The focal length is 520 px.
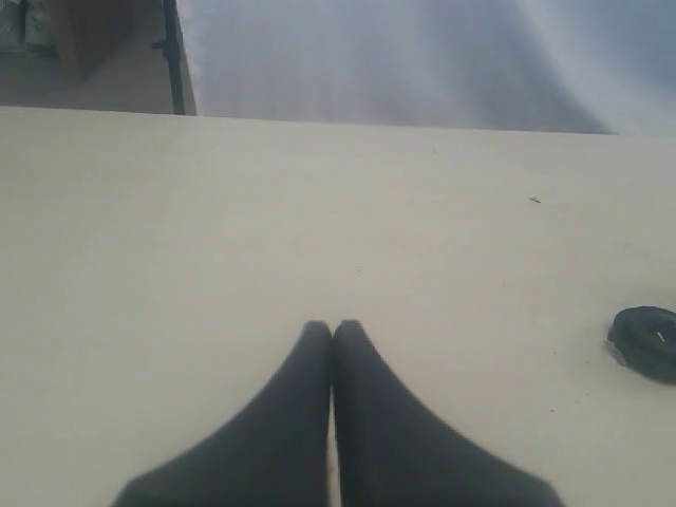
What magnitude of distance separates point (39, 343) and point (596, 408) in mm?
359

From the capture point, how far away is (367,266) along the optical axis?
0.44 metres

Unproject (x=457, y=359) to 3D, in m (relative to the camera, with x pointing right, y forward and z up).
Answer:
(0.084, 0.358, -0.089)

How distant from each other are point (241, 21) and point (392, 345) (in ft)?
2.32

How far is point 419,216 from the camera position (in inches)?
20.21

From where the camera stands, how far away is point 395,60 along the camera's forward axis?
89.9 cm

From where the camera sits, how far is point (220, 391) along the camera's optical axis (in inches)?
12.62

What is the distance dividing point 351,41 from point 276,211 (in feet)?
1.63

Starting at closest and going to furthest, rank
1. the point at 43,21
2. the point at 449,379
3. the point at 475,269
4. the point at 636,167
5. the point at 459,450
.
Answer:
the point at 459,450 < the point at 449,379 < the point at 475,269 < the point at 636,167 < the point at 43,21

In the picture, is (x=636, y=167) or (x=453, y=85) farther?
(x=453, y=85)

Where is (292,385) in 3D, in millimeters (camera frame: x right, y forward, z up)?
(-7, 85, -25)

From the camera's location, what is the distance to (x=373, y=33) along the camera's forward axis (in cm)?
87.6

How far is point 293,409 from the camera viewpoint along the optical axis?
77 millimetres

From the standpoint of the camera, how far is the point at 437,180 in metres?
0.58

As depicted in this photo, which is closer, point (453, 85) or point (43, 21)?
point (453, 85)

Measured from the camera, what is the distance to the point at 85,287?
0.39 metres

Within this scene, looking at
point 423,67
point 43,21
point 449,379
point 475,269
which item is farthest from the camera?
point 43,21

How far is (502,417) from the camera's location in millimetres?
321

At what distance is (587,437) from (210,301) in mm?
264

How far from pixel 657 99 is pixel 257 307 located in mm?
844

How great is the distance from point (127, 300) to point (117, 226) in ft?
0.33

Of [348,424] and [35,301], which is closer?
[348,424]

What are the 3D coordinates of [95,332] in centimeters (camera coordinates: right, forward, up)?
(-16.2, 35.3, -6.9)
